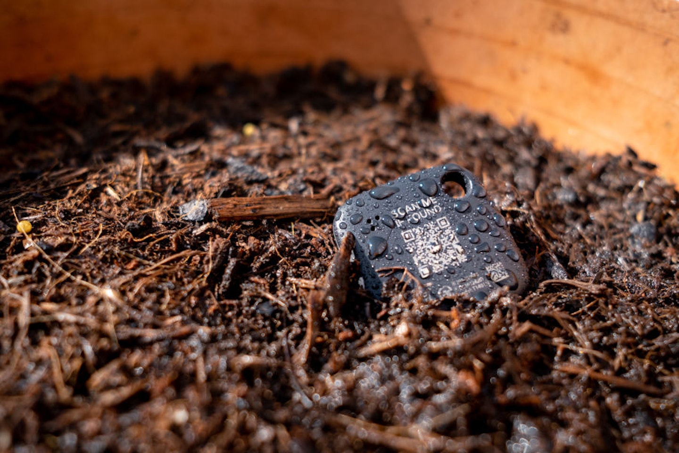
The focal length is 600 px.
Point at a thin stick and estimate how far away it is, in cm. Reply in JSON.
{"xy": [259, 208], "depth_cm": 14.5}
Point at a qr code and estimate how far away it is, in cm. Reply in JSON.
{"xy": [434, 247], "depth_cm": 13.3}
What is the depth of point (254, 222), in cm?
14.4
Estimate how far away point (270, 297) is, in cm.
12.9
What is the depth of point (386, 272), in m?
0.131
